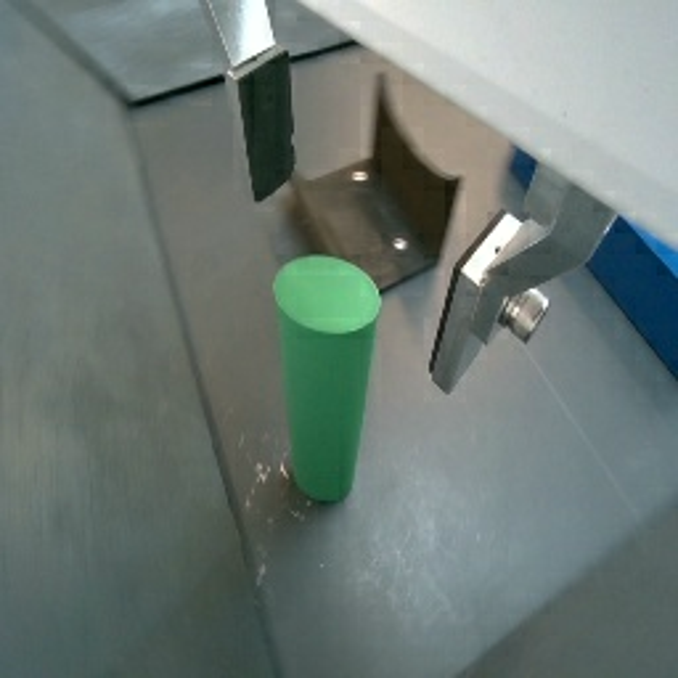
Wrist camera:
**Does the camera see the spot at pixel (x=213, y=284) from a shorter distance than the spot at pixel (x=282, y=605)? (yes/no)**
No.

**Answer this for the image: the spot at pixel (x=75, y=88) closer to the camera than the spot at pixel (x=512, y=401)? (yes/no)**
No.

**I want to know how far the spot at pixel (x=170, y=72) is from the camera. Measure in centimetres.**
~47.6 cm.

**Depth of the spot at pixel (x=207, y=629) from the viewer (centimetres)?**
~21.5 cm.

